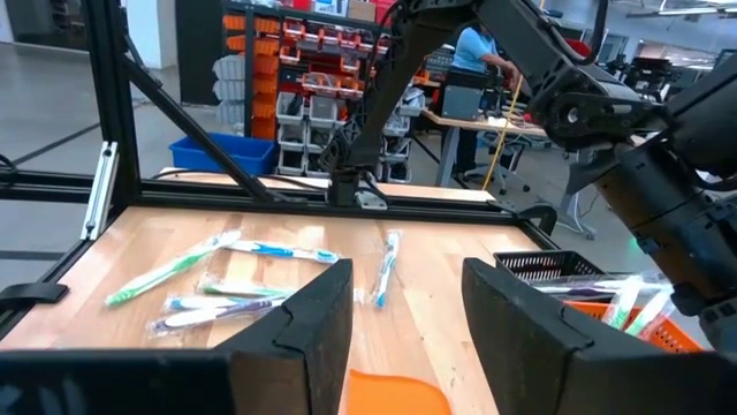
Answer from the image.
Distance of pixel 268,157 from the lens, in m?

around 2.237 m

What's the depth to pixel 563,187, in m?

around 3.583 m

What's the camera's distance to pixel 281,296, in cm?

around 45.1 cm

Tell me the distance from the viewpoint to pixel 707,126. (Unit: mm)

around 247 mm

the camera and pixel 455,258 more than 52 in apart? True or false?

false

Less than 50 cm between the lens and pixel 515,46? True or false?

true

